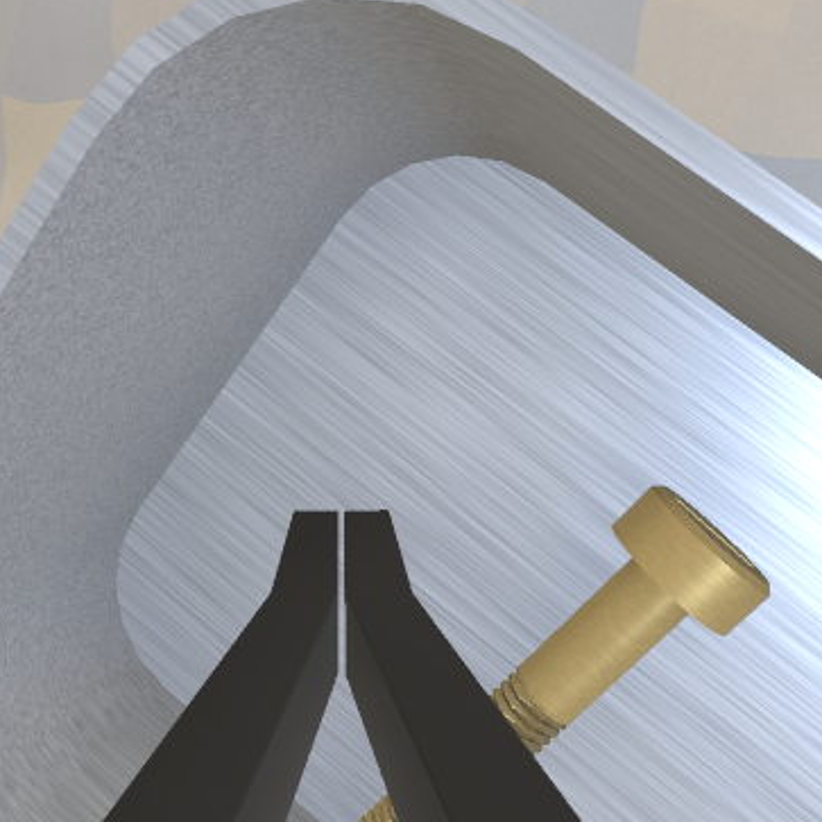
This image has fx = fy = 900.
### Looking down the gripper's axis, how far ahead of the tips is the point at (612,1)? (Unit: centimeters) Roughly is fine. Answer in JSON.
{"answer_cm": 2}

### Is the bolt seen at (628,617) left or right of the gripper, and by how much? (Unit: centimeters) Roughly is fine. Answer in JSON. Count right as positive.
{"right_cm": 4}

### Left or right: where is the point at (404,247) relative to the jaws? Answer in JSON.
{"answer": "right"}

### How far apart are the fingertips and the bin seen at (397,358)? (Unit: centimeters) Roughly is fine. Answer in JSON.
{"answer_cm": 3}

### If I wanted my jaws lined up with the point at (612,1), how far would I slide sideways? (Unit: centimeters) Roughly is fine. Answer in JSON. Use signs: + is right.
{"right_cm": 4}

